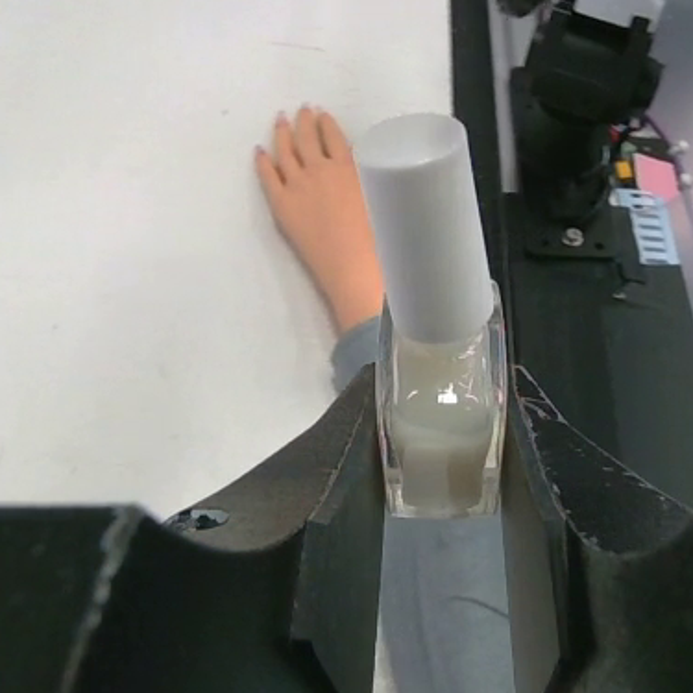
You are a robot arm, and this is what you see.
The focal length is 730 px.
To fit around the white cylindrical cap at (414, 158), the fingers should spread 16 mm.
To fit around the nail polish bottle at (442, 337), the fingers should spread 20 mm.
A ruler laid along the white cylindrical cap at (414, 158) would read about 36 mm.
